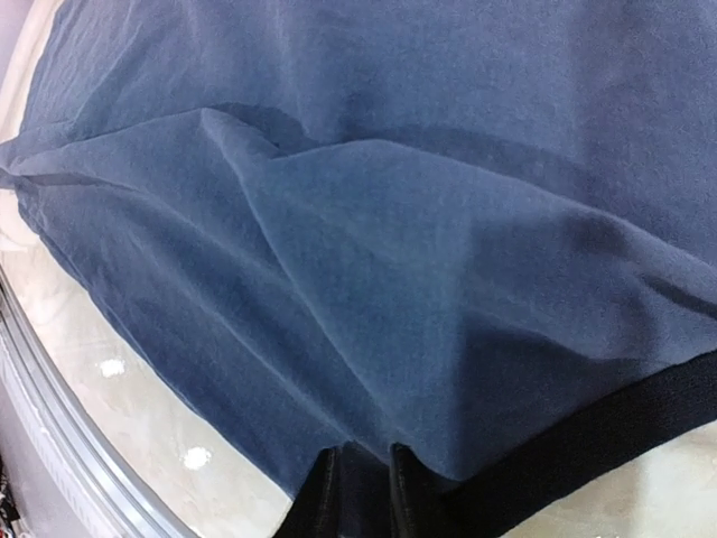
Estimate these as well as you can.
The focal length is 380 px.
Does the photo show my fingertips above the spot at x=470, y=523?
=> yes
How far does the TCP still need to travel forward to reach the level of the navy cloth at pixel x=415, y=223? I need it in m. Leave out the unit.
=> 0.025
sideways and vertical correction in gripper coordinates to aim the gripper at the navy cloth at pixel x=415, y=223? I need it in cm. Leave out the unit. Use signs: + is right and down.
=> (1.2, -5.8)
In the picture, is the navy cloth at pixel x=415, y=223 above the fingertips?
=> yes
